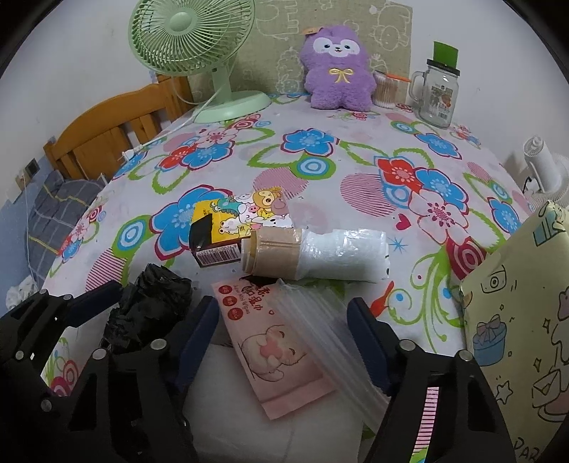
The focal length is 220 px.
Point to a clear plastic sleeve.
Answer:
(320, 331)

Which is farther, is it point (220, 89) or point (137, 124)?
point (137, 124)

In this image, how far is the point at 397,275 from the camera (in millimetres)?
139

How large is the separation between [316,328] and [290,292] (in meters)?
0.029

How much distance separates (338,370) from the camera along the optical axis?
0.302 feet

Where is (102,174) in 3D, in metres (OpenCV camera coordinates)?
(-0.748, -0.287, 0.646)

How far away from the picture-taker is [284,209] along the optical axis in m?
0.153

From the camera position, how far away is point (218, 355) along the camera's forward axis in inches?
4.57

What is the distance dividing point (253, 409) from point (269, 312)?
0.191 feet

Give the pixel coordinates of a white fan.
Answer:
(540,167)

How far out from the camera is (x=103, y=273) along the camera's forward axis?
0.524ft

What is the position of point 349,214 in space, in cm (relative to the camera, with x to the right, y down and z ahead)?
(5.6, -2.5, 17.8)

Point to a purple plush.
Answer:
(338, 71)

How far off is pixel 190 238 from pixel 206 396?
10.6 cm

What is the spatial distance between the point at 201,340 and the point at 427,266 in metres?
0.158

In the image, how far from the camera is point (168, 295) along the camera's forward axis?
117mm

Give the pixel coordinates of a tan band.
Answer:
(277, 253)

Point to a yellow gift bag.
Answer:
(515, 303)

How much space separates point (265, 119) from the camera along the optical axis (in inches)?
13.03

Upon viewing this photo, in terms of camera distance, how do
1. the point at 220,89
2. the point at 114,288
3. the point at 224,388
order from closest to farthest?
the point at 224,388
the point at 114,288
the point at 220,89

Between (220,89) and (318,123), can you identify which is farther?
(220,89)

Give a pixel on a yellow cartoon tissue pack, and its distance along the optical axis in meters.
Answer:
(234, 224), 0.148 meters

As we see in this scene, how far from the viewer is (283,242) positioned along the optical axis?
13.1 cm
